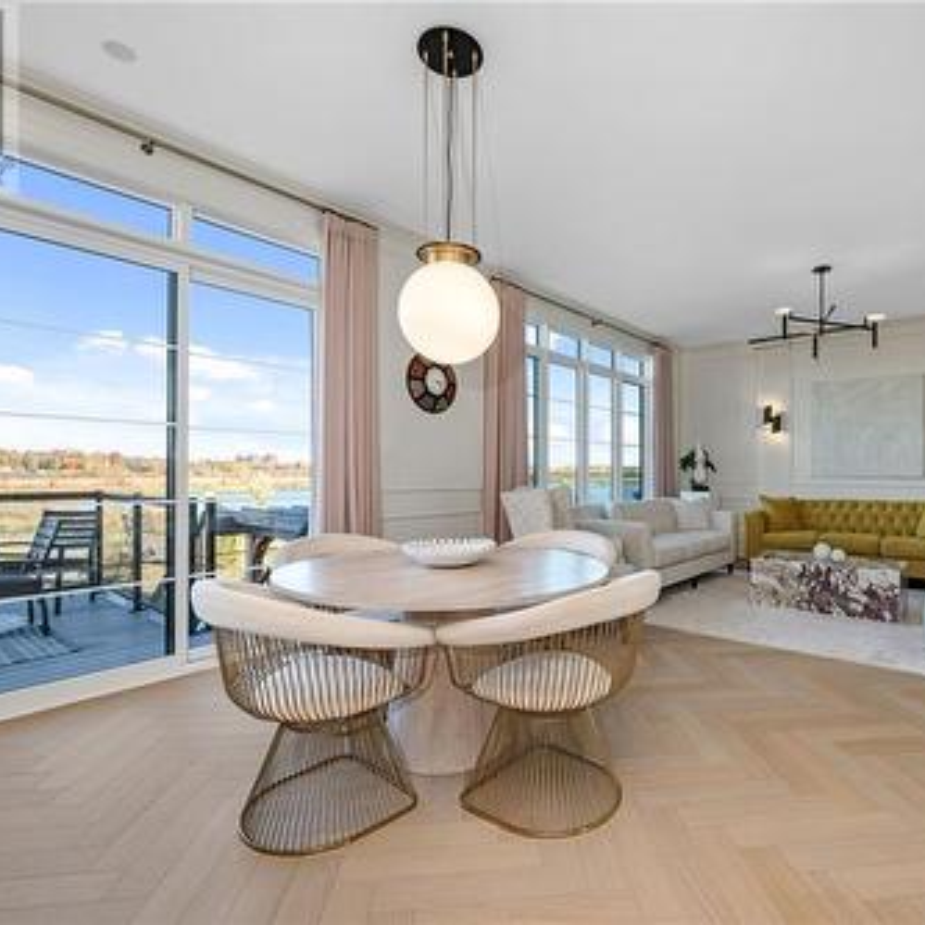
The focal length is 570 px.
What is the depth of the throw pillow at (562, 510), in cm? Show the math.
Opposite edges: (558, 484), (564, 529)
Actual span ≈ 37.1 cm
Apparent span = √((564 − 558)² + (529 − 484)²) = 45 px
Distance = focal length × actual span ÷ apparent span = 570 × 37.1 ÷ 45 = 469.9 cm
